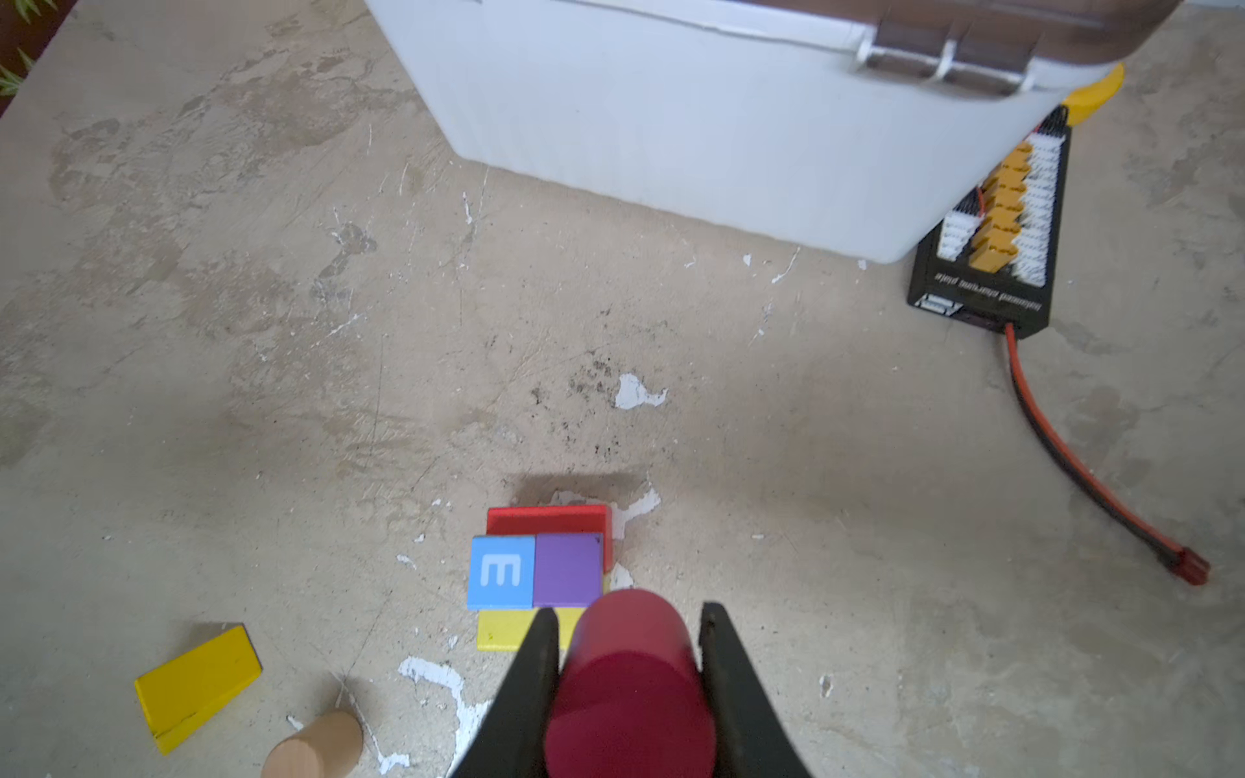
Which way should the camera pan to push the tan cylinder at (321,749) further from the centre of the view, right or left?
right
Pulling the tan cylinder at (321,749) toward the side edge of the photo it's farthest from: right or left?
right
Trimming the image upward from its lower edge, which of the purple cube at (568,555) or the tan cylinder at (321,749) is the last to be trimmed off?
the purple cube
